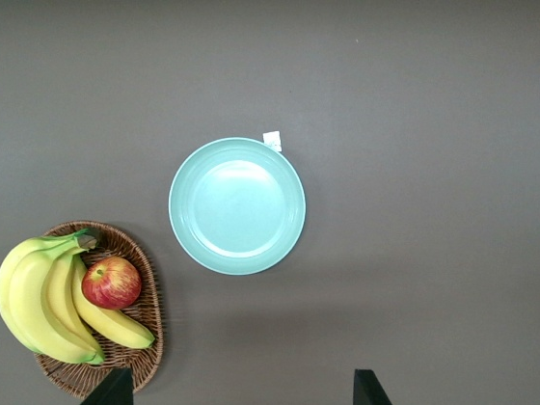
Prompt: Is it a mistake to think the red-yellow apple at pixel x=112, y=282 is larger in real life than the plate at pixel x=236, y=197?
Response: Yes

Prompt: If the two objects switched spots, which would shift left in the camera's view, the small white tag at pixel x=272, y=137 or the red-yellow apple at pixel x=112, y=282?
Response: The small white tag

Prompt: Which of the small white tag at pixel x=272, y=137 or the red-yellow apple at pixel x=112, y=282 survives longer if the picture is cropped downward from its top?
Response: The red-yellow apple

